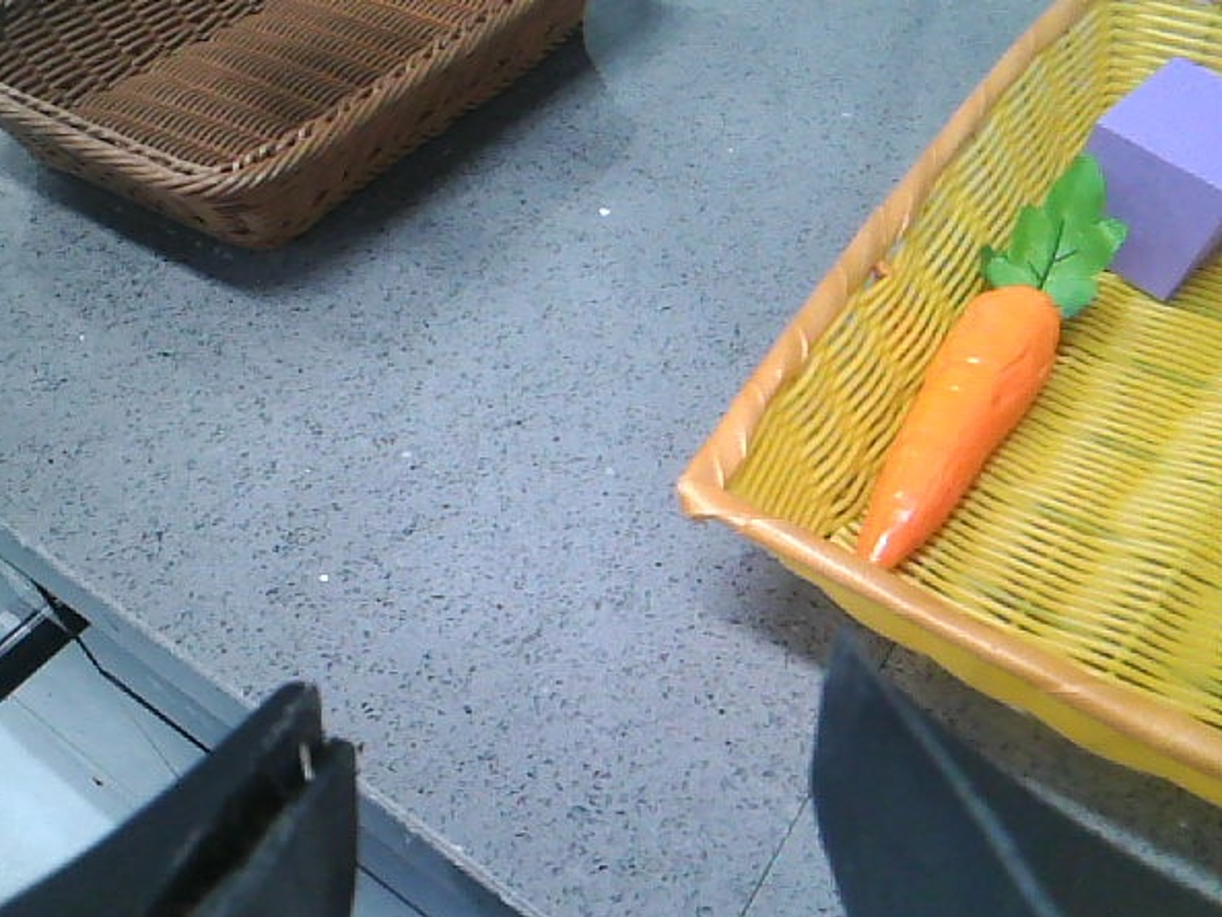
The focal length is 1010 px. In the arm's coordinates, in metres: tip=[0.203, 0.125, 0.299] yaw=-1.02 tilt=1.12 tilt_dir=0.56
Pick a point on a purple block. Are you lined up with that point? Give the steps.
Purple block: pixel (1163, 145)
Spot straight below the gripper: below the picture
Error right in the picture ≈ 0.227 m
Error up in the picture ≈ 0.302 m
Picture right, in the arm's axes = (cos(yaw), sin(yaw)) = (cos(-1.02), sin(-1.02)) = (0.523, -0.852)
Picture up, in the arm's axes = (-sin(yaw), cos(yaw)) = (0.852, 0.523)
Move = error right × picture right + error up × picture up = 0.227 × (0.523, -0.852) + 0.302 × (0.852, 0.523) = (0.376, -0.035) m
Goal = tip + move = (0.203, 0.125) + (0.376, -0.035) = (0.579, 0.090) m
Length of the move = √(0.376² + (-0.035)²) = 0.378 m
Lined up (within 0.02 m)? 0.378 ≥ 0.02, so no
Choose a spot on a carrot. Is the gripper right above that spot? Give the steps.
Carrot: pixel (963, 415)
Spot straight below the gripper: below the picture
Error right in the picture ≈ 0.132 m
Error up in the picture ≈ 0.199 m
Picture right, in the arm's axes = (cos(yaw), sin(yaw)) = (cos(-1.02), sin(-1.02)) = (0.523, -0.852)
Picture up, in the arm's axes = (-sin(yaw), cos(yaw)) = (0.852, 0.523)
Move = error right × picture right + error up × picture up = 0.132 × (0.523, -0.852) + 0.199 × (0.852, 0.523) = (0.239, -0.008) m
Goal = tip + move = (0.203, 0.125) + (0.239, -0.008) = (0.442, 0.117) m
Length of the move = √(0.239² + (-0.008)²) = 0.239 m
Lined up (within 0.02 m)? 0.239 ≥ 0.02, so no
